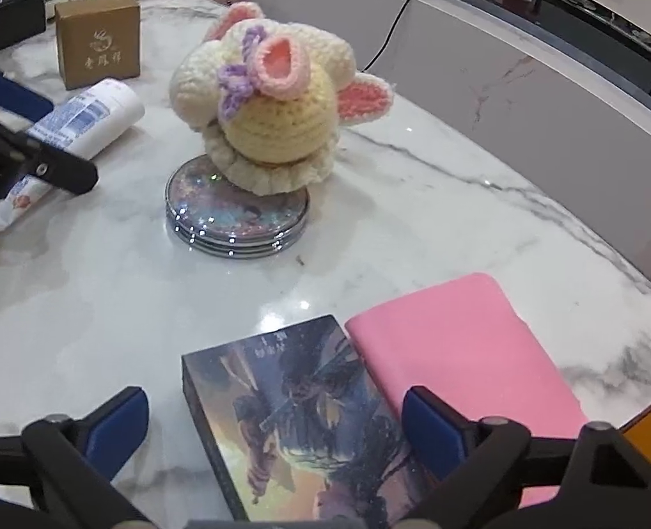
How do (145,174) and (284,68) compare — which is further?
(145,174)

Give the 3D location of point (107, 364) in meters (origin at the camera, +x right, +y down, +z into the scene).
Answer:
(-0.082, 0.038, 0.164)

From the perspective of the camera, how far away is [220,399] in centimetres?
13.6

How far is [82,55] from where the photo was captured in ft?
0.89

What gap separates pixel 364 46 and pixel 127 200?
3.450 feet

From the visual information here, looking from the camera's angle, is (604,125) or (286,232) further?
(604,125)

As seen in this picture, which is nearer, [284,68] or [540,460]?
[540,460]

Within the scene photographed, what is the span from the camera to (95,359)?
0.16m

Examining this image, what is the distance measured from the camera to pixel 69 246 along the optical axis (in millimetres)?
195

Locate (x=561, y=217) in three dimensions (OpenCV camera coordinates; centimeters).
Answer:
(16.6, -3.5, 30.5)

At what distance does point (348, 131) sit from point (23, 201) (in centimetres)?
21.4

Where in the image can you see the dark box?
(285,414)

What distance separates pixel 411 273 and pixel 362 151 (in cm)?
10.5

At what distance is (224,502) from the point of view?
0.452 ft

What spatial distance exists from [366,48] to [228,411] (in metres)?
1.15

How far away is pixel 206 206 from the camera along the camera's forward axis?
21.2 centimetres

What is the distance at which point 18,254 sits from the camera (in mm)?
184

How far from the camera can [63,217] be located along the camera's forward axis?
0.674 feet
